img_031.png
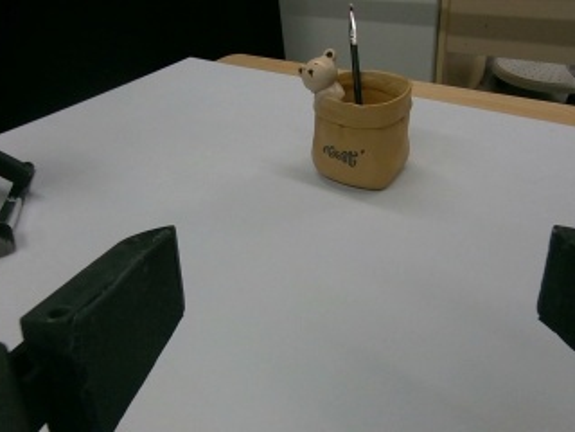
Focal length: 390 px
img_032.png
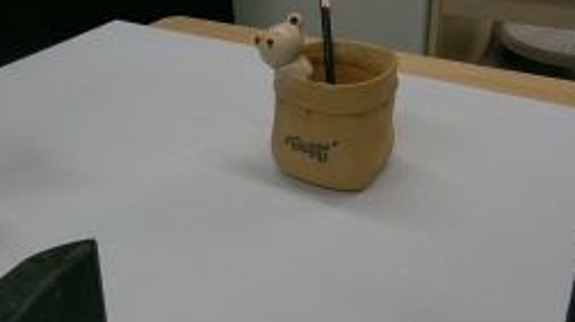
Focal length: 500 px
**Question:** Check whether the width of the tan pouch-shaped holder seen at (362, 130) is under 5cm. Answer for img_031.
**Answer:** no

